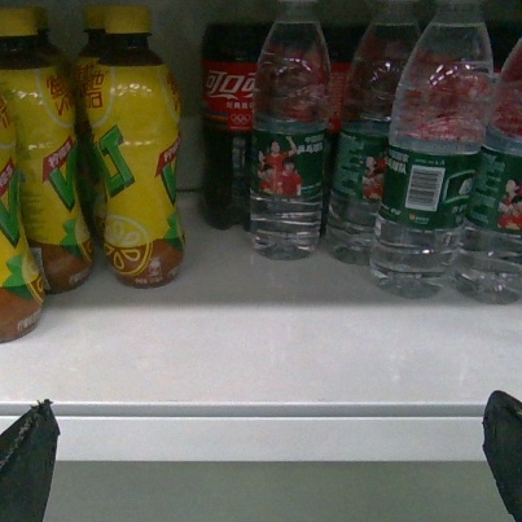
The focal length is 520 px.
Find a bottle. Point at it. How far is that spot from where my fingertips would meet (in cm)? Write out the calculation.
Where the fingertips would meet: pixel (265, 425), depth ≈ 10.0 cm
Bottle: pixel (443, 95), depth ≈ 34.8 cm
Forward = object depth − fingertip depth = 34.8 − 10.0 = 24.8 cm
Right of the fingertips ≈ 14.2 cm
Down from the fingertips ≈ -16.6 cm
Total distance = √(forward² + right² + down²) = √(24.8² + 14.2² + (-16.6)²) = 33.0 cm
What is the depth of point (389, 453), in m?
0.316
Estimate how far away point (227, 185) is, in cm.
51.0
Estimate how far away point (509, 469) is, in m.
0.092
